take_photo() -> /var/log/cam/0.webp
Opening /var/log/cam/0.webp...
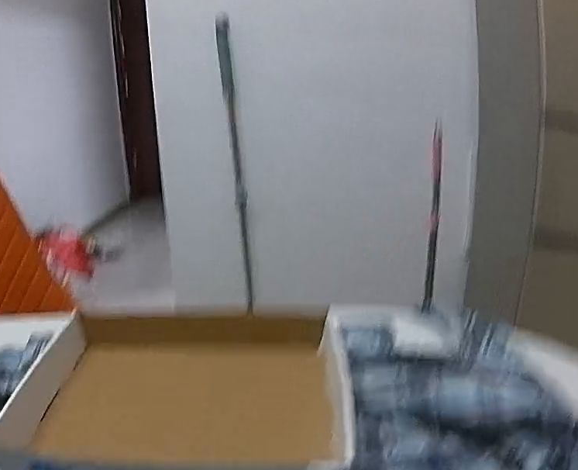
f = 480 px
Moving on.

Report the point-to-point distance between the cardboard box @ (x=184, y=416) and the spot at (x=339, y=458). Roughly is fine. 13 centimetres
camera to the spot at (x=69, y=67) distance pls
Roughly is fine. 319 centimetres
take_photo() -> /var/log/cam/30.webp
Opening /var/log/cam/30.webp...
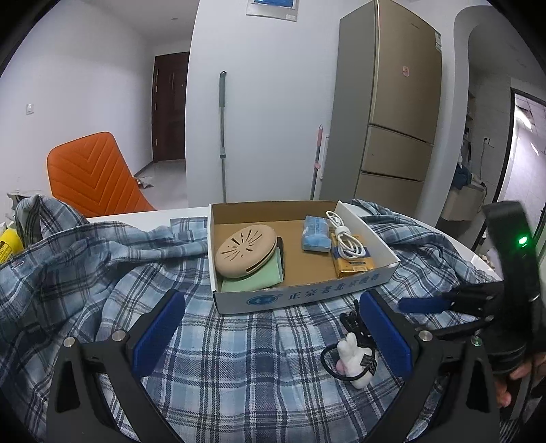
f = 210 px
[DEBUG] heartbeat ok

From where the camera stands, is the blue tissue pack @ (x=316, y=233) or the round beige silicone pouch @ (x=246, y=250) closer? the round beige silicone pouch
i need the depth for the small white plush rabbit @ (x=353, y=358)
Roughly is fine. 15 centimetres
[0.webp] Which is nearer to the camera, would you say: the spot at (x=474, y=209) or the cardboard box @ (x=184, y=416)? the cardboard box @ (x=184, y=416)
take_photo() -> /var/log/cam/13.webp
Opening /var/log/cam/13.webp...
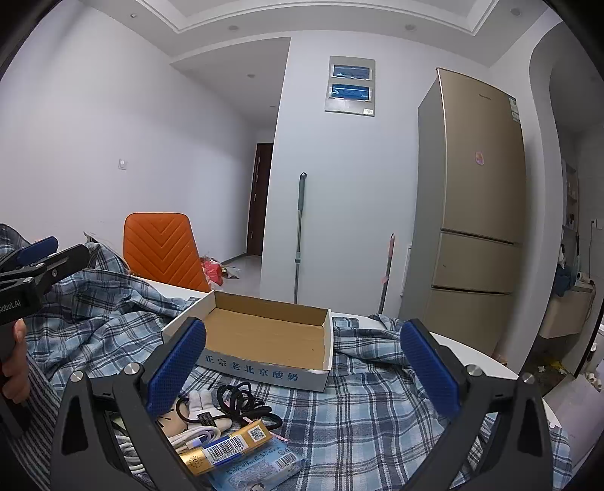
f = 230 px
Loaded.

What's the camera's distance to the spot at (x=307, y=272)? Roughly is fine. 150 centimetres
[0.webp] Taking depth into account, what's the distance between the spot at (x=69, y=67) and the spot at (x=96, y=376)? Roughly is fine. 346 centimetres
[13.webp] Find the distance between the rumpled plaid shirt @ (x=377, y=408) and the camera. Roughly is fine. 23 centimetres
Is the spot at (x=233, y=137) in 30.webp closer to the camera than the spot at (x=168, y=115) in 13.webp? yes
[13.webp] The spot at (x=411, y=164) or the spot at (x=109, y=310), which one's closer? the spot at (x=109, y=310)
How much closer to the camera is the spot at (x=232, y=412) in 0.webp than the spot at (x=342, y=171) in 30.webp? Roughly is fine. 84 centimetres
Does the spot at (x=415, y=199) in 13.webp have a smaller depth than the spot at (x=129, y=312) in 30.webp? no
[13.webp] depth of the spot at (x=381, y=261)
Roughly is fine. 141 centimetres
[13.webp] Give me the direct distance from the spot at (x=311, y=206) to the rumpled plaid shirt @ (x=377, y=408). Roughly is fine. 131 centimetres
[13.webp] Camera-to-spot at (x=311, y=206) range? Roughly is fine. 145 centimetres
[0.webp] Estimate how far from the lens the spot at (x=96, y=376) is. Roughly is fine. 38 centimetres
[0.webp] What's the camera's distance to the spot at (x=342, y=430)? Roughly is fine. 29 centimetres
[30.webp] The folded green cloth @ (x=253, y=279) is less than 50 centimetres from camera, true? yes
